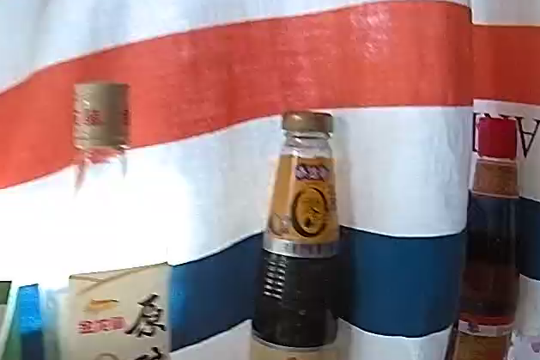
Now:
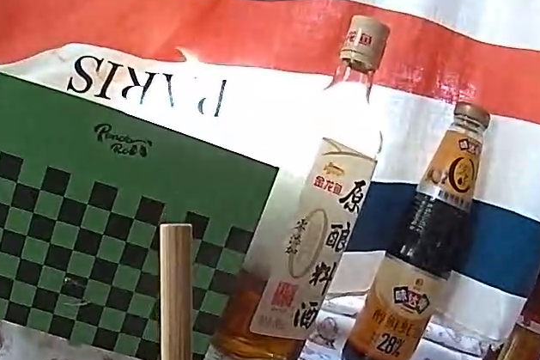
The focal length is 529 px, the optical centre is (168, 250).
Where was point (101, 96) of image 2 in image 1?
out of view
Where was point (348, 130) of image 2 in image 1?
[105, 246]
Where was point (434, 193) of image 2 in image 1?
[280, 249]
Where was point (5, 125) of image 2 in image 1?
out of view
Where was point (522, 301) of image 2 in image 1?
[445, 329]
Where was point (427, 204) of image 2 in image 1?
[277, 262]
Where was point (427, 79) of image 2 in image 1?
[227, 103]
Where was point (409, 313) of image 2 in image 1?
out of view
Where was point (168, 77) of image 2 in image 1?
out of view
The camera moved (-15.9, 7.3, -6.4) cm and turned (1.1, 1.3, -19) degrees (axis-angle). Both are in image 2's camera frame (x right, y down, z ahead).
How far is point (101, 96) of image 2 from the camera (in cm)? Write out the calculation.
Match in image 1: out of view, so can't triangulate
Estimated depth ≈ 39.1 cm
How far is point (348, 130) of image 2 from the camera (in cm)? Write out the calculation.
Match in image 1: (105, 246)
Lens distortion: too large to triangulate
Estimated depth ≈ 33.5 cm
